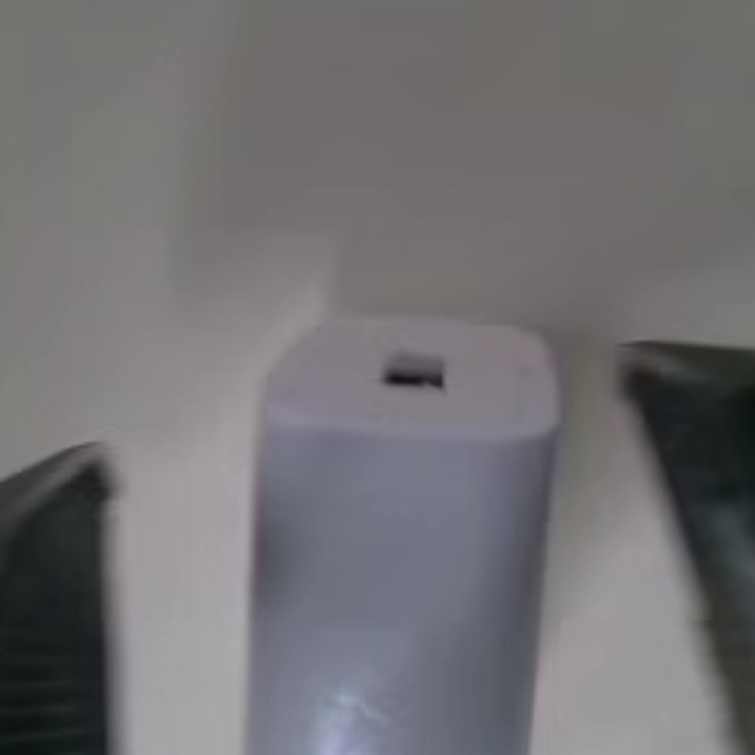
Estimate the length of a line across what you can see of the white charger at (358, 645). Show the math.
Real size: about 2.3 cm
Edge pixels: (249, 636), (536, 661)
Apparent size = sqrt((536 - 249)^2 + (661 - 636)^2) = 288 px
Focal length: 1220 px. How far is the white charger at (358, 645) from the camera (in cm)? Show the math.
Distance from the camera = focal length * real size / apparent size = 1220 * 2.3 / 288 = 9.7 cm
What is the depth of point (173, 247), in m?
0.12
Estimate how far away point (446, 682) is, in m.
0.10
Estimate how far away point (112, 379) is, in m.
0.12
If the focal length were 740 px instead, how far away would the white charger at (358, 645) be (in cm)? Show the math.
Distance from the camera = focal length * real size / apparent size = 740 * 2.3 / 288 = 5.9 cm
